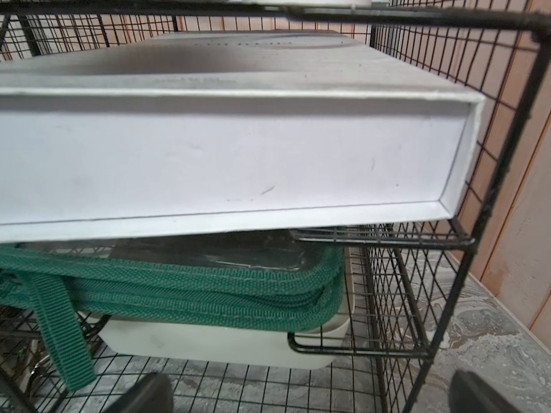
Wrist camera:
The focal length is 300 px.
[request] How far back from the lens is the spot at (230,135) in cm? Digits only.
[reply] 9.8
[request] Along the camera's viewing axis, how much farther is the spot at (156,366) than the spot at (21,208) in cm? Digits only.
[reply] 12.5
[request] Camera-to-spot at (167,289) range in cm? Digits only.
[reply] 14.9
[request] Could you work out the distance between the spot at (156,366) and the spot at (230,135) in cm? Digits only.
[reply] 20.7
